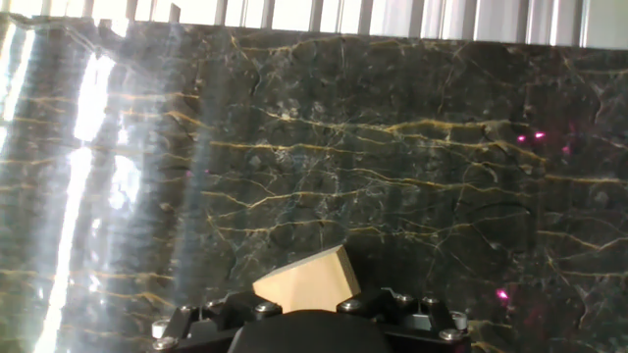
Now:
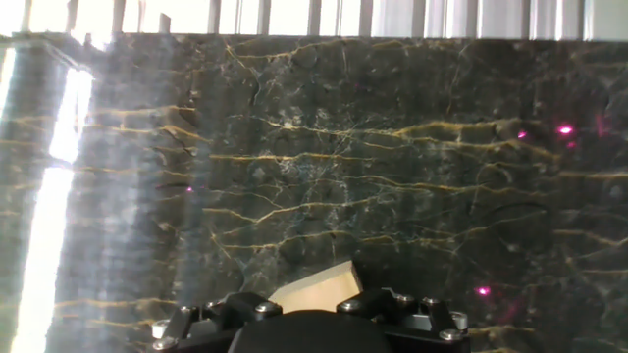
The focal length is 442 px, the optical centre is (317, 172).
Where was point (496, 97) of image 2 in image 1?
[486, 99]
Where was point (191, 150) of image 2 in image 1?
[193, 136]
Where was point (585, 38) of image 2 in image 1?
[580, 45]
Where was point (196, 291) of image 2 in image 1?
[191, 269]
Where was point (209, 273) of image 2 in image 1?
[204, 252]
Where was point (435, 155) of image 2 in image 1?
[424, 152]
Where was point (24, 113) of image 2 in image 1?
[41, 93]
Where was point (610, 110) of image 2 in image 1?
[601, 116]
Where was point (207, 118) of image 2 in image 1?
[210, 106]
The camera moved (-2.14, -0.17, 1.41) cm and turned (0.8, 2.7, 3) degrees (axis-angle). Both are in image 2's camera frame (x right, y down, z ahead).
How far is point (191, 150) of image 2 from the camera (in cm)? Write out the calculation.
In image 1: (193, 136)
Lens distortion: small
With the camera's turn undone = (193, 136) rotated by (-0.8, -2.7, -3) degrees = (169, 149)
Shift in x = 169 − 191 = -22 px
Pixels from centre = 169 − 317 = -148 px
Depth = (focal length × move right − pixels from centre × move ahead) / shift = (442 × (-2.14) − (-148) × 1.41) / (-22) = (-945.88 − (-208.68)) / (-22) = -737.2 / (-22) = 33.5 cm
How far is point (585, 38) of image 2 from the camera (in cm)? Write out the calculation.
In image 1: (580, 45)
Lens distortion: small
With the camera's turn undone = (580, 45) rotated by (-0.8, -2.7, -3) degrees = (545, 42)
Shift in x = 545 − 585 = -40 px
Pixels from centre = 545 − 317 = 228 px
Depth = (focal length × move right − pixels from centre × move ahead) / shift = (442 × (-2.14) − 228 × 1.41) / (-40) = (-945.88 − 321.48) / (-40) = -1267.36 / (-40) = 31.7 cm
